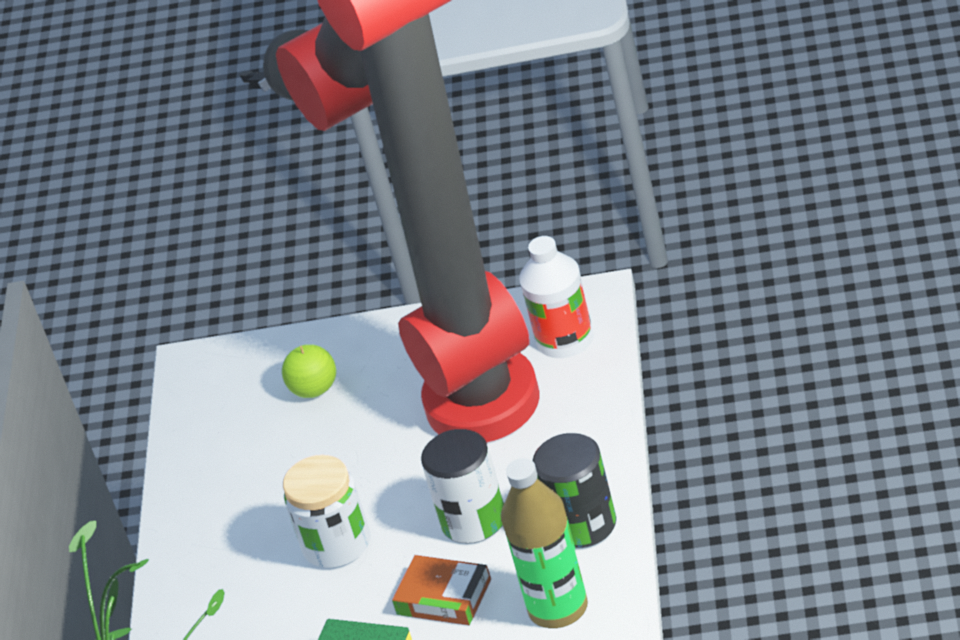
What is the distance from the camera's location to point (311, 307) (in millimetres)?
4755

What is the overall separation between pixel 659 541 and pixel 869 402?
37.8 cm

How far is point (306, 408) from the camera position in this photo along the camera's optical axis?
3543 millimetres

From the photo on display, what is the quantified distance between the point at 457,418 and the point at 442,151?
15.06 inches

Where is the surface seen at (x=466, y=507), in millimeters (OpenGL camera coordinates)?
(-14, -201, -3288)

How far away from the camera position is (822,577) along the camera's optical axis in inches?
162.67

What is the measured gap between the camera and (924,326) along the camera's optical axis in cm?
444.9

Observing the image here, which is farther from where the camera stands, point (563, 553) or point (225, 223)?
point (225, 223)

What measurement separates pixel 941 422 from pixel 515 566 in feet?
4.21

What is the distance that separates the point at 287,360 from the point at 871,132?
5.087ft

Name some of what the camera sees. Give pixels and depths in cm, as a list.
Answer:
- bottle (542, 549): 313.3 cm
- can (578, 485): 322.5 cm

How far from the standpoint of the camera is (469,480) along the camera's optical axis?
3.27 m

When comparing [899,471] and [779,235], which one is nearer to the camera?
[899,471]

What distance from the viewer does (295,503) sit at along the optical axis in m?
3.29

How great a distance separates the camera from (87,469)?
3.77m

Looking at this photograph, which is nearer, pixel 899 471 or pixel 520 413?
pixel 520 413

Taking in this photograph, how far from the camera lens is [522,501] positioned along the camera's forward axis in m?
3.11

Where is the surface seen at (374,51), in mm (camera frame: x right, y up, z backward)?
(-106, 269, -3067)
